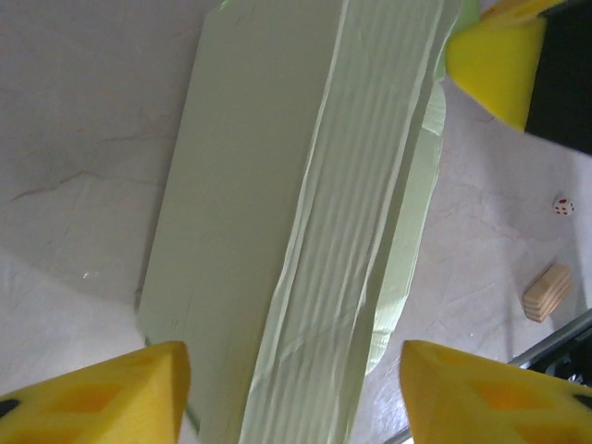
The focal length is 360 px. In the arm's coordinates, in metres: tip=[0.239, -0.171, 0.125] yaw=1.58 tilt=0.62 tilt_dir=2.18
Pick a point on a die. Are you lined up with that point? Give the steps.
Die: pixel (561, 206)
Going straight down, the gripper lands at: (293, 360)
Error right in the image: about 0.361 m
Error up in the image: about 0.019 m
Image right, in the arm's axes = (cos(yaw), sin(yaw)) = (cos(1.58), sin(1.58)) = (-0.009, 1.000)
Image up, in the arm's axes = (-sin(yaw), cos(yaw)) = (-1.000, -0.009)
Move = error right * image right + error up * image up = 0.361 * (-0.009, 1.000) + 0.019 * (-1.000, -0.009) = (-0.022, 0.361) m
New position = tip + move = (0.239, -0.171) + (-0.022, 0.361) = (0.217, 0.190) m
Distance to move = sqrt((-0.022)^2 + 0.361^2) = 0.362 m
Lined up (within 0.02 m)? 0.362 >= 0.02, so no
